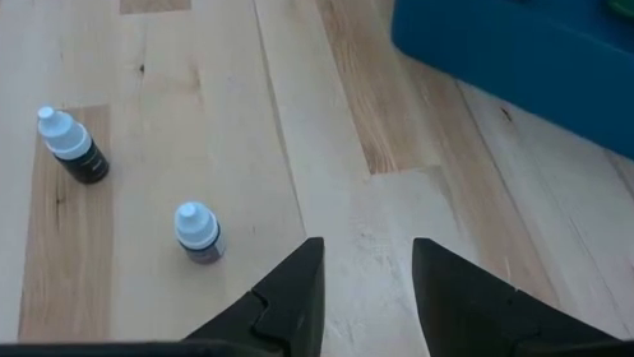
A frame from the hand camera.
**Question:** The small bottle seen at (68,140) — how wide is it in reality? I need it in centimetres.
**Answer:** Approx. 1.8 centimetres

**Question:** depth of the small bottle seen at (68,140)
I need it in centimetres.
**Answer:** Approx. 18.5 centimetres

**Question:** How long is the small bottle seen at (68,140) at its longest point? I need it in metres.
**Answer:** Approx. 0.045 metres

